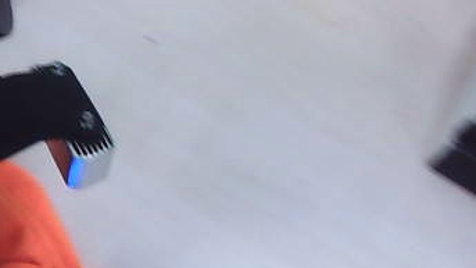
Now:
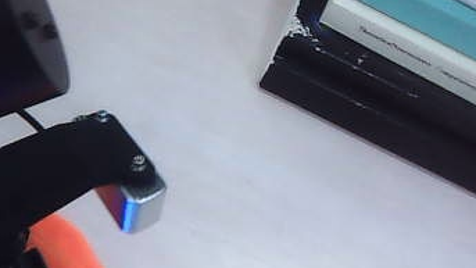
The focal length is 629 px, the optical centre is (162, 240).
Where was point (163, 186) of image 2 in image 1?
moved
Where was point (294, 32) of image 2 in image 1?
[475, 115]
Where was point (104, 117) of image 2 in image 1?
moved
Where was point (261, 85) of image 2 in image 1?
[431, 165]
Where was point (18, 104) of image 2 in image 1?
moved
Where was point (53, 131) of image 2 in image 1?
moved
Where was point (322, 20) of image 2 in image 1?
out of view
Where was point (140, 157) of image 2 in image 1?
moved
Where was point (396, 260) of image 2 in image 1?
out of view
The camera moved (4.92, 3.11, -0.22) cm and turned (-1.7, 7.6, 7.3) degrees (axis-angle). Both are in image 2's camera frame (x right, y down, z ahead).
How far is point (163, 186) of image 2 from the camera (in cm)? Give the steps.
Match in image 1: it moved, so can't triangulate
Estimated depth ≈ 28.9 cm
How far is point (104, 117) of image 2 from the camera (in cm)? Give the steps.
Match in image 1: it moved, so can't triangulate
Estimated depth ≈ 30.9 cm
